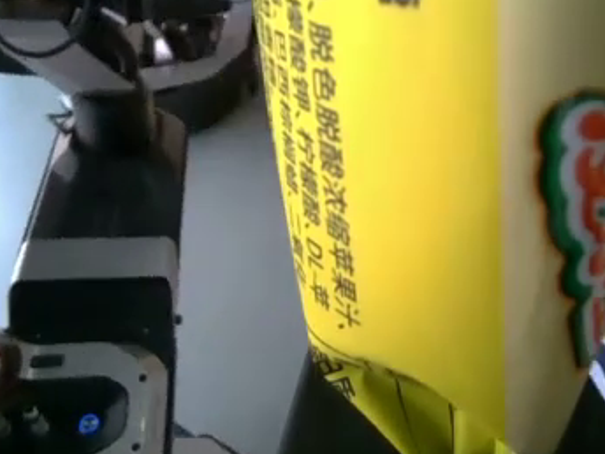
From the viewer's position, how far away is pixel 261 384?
130.4cm

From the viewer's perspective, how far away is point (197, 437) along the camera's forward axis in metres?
1.086

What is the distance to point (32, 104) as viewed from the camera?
216.8 centimetres

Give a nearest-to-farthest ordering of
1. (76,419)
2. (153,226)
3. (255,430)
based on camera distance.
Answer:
(76,419)
(153,226)
(255,430)

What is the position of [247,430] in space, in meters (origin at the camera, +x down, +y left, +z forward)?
(0.429, 0.114, 1.239)

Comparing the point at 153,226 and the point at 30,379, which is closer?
the point at 30,379

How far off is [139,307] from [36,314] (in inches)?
3.52

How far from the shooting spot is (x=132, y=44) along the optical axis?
1.899 feet

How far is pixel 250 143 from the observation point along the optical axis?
1831 millimetres

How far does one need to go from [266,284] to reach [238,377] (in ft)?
0.859

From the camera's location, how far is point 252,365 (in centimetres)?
134.2

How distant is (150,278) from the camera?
564 mm

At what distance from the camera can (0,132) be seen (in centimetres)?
207.5

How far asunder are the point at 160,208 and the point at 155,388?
194 mm

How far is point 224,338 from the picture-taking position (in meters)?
1.401

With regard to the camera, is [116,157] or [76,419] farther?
[116,157]

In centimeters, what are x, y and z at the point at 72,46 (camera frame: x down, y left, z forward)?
(-16.4, 20.6, 54.0)

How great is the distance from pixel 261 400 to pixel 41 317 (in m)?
0.808

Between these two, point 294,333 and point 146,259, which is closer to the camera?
point 146,259

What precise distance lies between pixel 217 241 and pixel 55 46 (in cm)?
109.3

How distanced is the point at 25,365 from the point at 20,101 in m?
1.940

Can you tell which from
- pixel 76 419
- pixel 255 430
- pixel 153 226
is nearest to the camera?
pixel 76 419

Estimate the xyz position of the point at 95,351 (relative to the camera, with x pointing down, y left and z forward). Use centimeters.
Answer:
(10.8, 17.8, 52.2)
